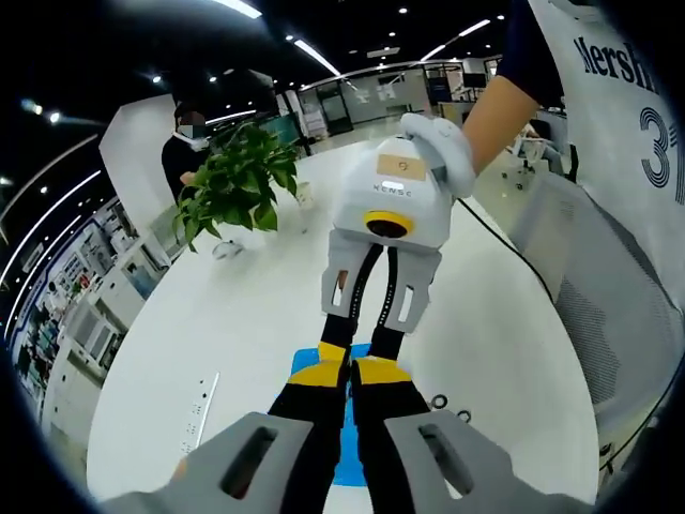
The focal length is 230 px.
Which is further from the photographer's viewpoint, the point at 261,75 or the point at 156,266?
the point at 156,266

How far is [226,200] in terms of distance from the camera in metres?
0.465

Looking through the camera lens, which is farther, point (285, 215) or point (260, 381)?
point (285, 215)

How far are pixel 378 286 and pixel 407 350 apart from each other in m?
0.137

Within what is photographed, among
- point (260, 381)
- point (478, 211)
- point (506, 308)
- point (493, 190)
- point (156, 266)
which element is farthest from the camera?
point (156, 266)

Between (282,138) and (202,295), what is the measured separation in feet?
4.630

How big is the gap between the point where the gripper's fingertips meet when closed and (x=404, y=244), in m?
0.087

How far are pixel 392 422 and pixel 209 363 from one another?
43.3 centimetres

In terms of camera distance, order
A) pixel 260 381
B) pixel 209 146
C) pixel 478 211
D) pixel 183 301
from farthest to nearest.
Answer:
pixel 209 146 → pixel 183 301 → pixel 478 211 → pixel 260 381

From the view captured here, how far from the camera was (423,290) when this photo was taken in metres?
0.154

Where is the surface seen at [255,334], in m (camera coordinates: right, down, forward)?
(-0.170, 0.141, 0.379)

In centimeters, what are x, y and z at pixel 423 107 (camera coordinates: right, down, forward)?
(206.2, -407.4, 486.8)

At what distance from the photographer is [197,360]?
35.6cm

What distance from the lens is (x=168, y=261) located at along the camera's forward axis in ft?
5.779

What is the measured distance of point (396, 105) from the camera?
197.73 inches

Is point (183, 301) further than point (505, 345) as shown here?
Yes

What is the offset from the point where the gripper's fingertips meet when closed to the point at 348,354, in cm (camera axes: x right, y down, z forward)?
(-0.2, 1.1, 3.9)

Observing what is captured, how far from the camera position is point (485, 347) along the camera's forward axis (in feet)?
0.801

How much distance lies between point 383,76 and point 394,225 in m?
6.632

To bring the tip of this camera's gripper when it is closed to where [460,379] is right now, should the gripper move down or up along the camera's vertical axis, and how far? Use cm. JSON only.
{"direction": "down", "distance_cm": 9.1}

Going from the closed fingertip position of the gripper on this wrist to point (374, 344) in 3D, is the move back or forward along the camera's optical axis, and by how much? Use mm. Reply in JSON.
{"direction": "forward", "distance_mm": 37}

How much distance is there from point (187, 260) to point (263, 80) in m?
1.500

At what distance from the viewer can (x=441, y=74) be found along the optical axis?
3929 mm

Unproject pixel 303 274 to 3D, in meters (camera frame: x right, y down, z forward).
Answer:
(-0.093, 0.034, 0.480)

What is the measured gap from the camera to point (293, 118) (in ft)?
4.830

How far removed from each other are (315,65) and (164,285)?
234.94 inches

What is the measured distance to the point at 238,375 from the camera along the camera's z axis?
1.031 feet
